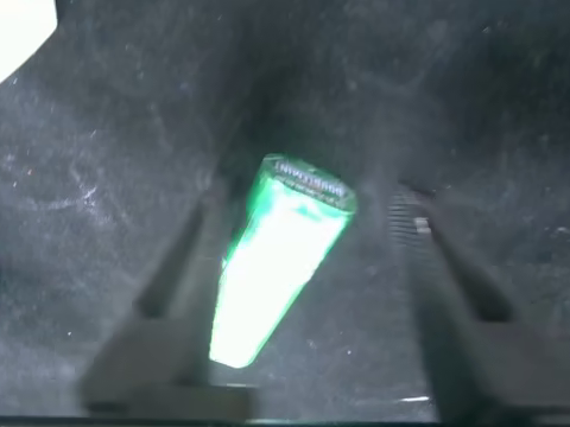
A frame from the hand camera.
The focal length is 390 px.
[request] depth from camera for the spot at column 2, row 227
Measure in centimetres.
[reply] 13.5 centimetres.
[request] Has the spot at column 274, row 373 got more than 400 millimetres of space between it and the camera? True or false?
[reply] False.
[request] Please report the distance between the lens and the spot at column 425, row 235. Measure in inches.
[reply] 4.1 inches.
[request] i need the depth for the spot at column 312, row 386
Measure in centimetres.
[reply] 18.3 centimetres.
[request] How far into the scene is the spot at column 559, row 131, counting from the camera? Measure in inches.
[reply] 4.4 inches.
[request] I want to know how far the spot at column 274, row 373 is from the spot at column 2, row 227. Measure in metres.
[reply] 0.126 metres.
